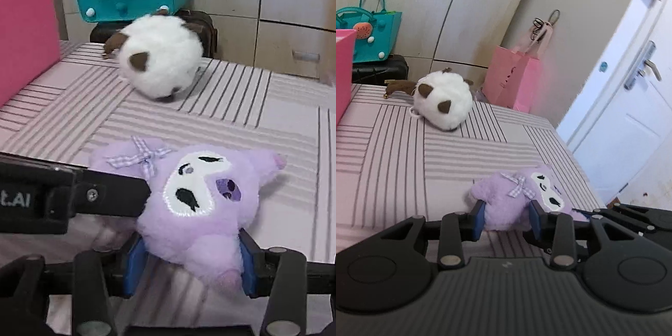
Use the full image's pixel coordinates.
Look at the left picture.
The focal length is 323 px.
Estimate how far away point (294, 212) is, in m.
0.20
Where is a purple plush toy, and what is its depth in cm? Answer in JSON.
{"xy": [204, 212], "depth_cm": 13.6}
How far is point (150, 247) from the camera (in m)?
0.14
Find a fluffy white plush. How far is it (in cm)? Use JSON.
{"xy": [161, 61], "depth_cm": 26.6}
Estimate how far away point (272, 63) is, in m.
1.06
